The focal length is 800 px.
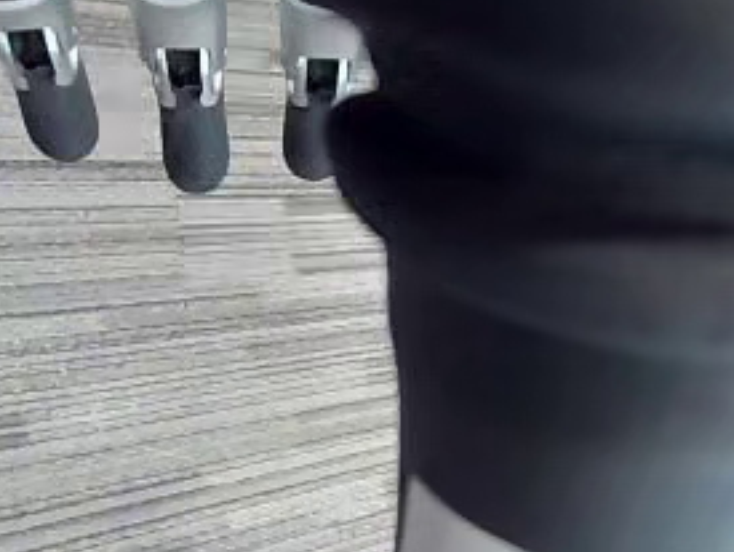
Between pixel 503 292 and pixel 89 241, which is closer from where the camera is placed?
pixel 503 292

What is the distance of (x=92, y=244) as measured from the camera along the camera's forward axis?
2.020 ft

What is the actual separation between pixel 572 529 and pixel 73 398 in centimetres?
58.3

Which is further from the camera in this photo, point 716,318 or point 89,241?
point 89,241

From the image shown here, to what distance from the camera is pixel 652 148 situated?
0.055 metres

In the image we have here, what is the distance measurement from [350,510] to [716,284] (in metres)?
0.707

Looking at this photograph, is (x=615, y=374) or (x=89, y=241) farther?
(x=89, y=241)

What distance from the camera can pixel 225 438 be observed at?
0.666 metres

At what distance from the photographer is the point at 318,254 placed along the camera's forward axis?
29.23 inches

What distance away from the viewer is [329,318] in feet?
2.434

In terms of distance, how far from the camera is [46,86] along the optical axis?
0.204m

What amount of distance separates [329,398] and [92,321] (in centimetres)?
22.8

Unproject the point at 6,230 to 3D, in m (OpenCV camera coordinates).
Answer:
(-0.266, -0.033, 0.579)

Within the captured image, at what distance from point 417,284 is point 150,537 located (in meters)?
0.611

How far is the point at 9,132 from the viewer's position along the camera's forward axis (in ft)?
1.928

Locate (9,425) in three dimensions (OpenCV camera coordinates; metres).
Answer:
(-0.257, 0.108, 0.565)

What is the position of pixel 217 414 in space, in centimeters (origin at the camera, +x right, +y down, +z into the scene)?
(-12.3, 11.6, 66.3)

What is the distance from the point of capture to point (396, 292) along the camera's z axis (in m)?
0.070

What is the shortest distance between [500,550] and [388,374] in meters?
0.708

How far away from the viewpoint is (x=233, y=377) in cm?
67.6

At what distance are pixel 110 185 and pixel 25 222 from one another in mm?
75
